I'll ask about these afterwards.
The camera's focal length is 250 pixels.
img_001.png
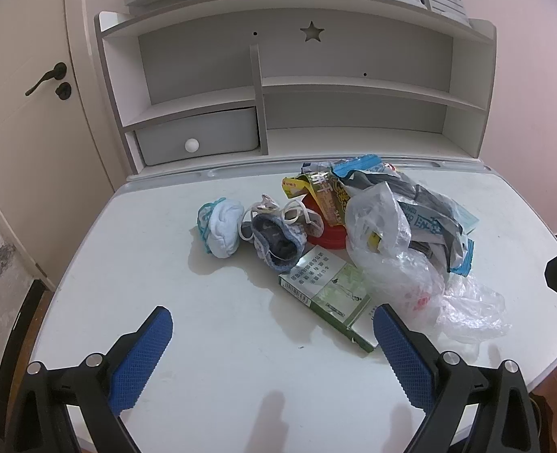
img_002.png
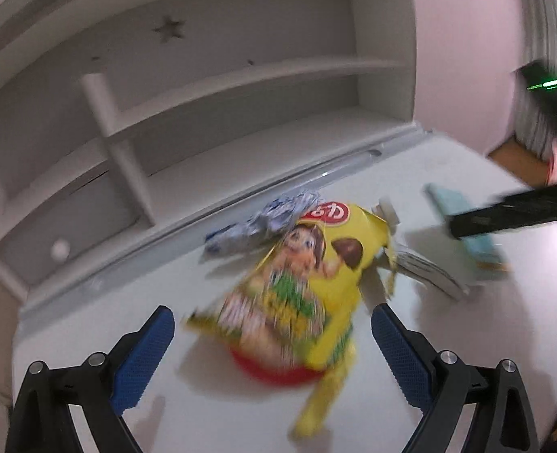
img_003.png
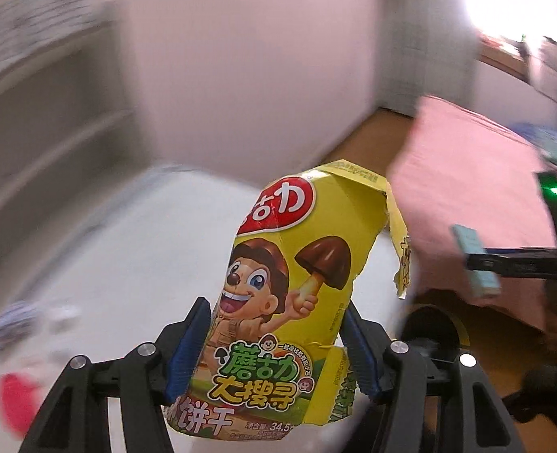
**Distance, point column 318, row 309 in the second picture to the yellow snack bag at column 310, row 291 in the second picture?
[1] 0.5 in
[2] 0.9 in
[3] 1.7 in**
[1]

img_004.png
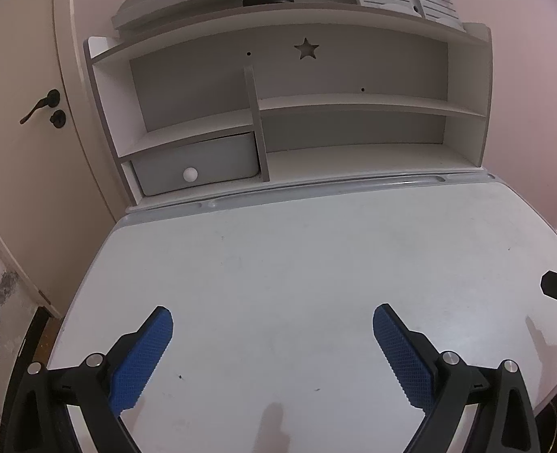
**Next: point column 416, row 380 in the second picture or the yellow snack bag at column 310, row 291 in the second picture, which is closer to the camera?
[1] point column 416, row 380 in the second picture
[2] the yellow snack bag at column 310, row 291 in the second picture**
[1]

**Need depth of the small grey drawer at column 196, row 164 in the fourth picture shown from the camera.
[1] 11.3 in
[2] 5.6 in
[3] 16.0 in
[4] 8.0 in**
[3]

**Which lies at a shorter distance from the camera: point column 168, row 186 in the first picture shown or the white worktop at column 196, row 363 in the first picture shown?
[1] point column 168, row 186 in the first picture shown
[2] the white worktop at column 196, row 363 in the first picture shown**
[2]

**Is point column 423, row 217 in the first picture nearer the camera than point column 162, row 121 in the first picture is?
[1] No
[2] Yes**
[2]

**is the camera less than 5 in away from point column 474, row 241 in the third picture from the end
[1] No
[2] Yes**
[1]

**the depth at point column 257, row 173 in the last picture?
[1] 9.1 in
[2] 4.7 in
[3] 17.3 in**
[3]

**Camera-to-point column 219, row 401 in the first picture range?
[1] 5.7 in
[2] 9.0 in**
[1]

